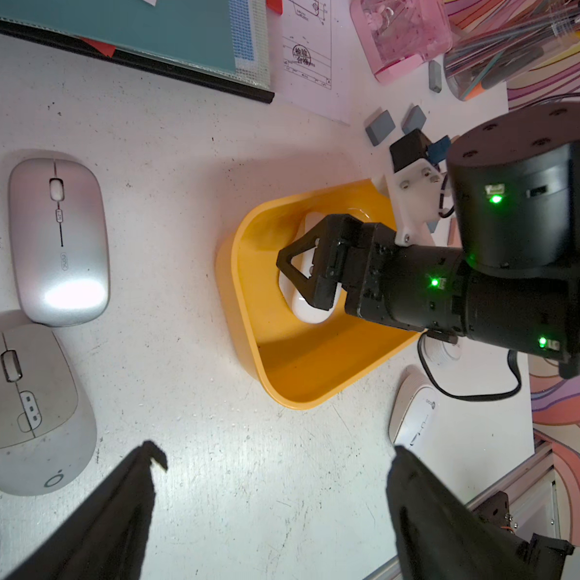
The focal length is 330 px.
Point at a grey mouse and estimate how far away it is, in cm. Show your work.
Pixel: (59, 244)
Opposite edges: (50, 159), (67, 325)
Size in pixels = sqrt((67 - 50)**2 + (325 - 159)**2) = 167 px
True size ~ 11.0 cm
Distance from the camera = focal length * true size / size in pixels = 330 * 11.0 / 167 = 21.7 cm
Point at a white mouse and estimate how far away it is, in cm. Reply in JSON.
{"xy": [27, 425], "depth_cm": 19.7}
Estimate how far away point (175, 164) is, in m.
0.287
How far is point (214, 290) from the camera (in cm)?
30.1
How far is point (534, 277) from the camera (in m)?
0.159
